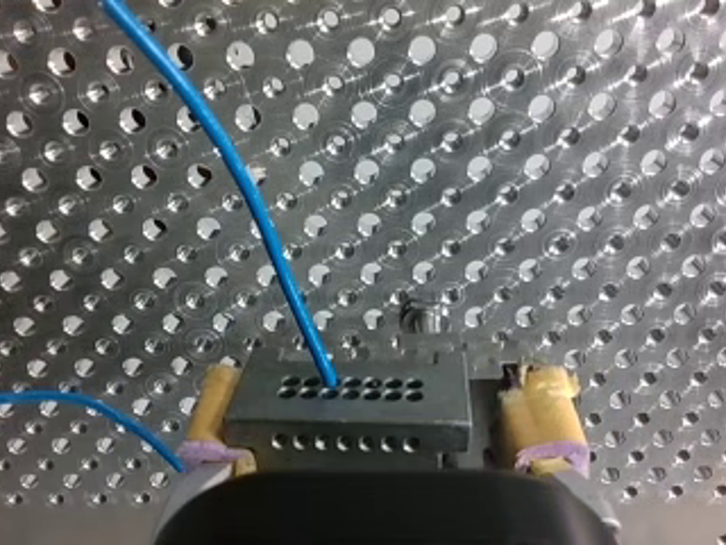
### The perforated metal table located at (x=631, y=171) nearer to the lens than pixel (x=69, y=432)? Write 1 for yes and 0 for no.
1

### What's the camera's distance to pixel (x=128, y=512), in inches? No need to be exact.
About 13 inches.

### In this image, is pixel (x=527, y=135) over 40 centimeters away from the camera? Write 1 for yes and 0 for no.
0

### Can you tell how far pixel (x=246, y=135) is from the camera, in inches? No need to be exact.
About 10 inches.

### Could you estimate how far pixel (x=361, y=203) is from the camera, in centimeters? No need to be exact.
About 25 centimeters.

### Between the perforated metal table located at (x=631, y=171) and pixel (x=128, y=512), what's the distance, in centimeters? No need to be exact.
About 26 centimeters.

